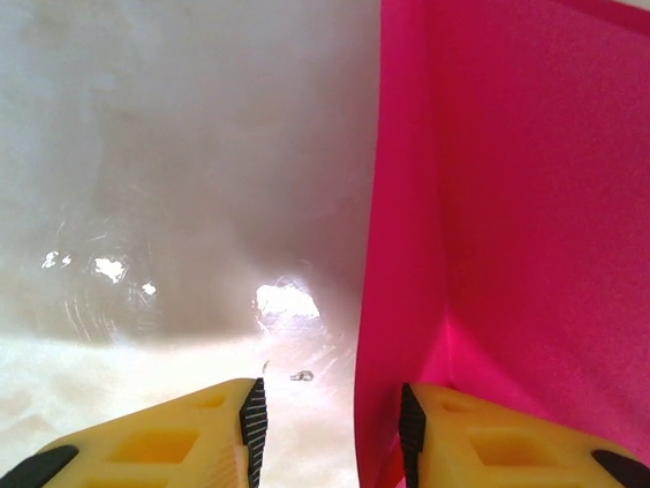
Depth reading at the paper near (545, 188)? Tell me briefly.
Approximately 9.7 cm.

How far back from the lens is point (610, 76)? Tell me briefly.
Approximately 8.8 cm.

How far do you reckon point (288, 188) is from the paper near (545, 188)? Tell me briefly.
It's about 5.5 cm.

